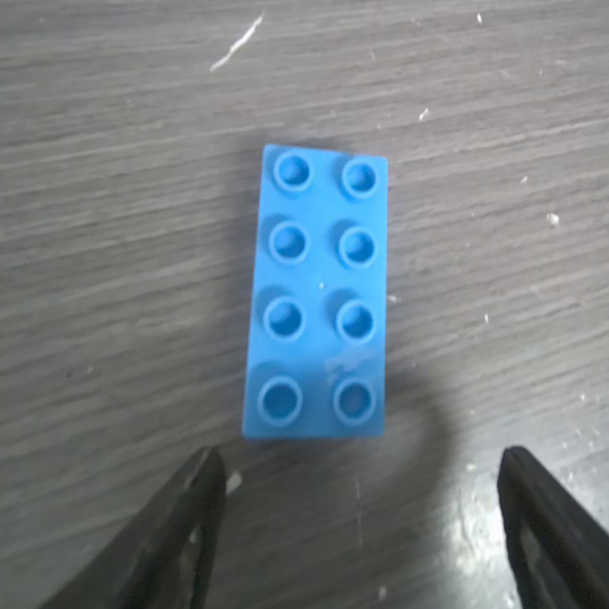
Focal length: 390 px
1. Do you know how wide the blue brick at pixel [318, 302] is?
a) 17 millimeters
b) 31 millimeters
b
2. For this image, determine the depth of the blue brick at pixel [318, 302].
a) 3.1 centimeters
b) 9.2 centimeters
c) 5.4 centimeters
b
